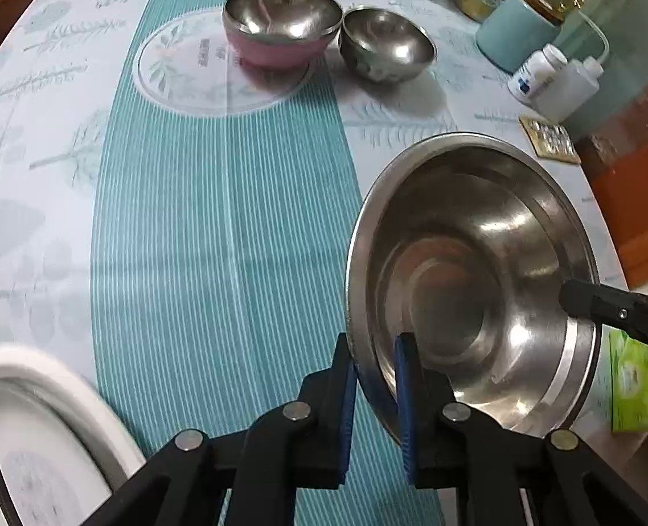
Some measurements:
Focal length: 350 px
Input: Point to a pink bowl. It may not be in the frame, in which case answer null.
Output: (282,23)
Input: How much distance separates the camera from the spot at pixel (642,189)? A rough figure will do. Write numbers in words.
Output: Thirty-three centimetres.
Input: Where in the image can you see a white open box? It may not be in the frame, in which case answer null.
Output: null
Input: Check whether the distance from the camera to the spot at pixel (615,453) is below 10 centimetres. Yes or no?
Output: No.
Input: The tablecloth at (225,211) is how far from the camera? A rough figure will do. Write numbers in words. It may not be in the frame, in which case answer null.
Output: Twenty-six centimetres.
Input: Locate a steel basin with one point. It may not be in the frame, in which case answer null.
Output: (473,280)
